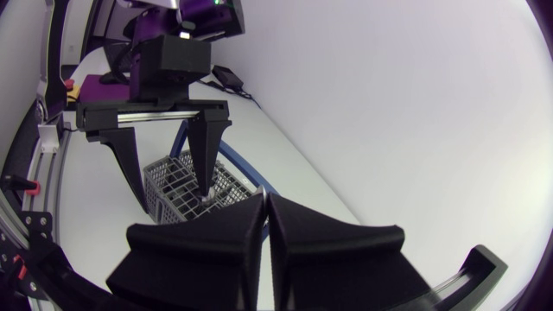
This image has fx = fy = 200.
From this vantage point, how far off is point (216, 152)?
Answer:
192 mm
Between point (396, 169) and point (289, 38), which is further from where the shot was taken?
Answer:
point (289, 38)
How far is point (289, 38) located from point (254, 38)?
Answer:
319 mm
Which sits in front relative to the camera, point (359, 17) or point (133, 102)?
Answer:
point (133, 102)
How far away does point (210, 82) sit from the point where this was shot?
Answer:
1020 mm
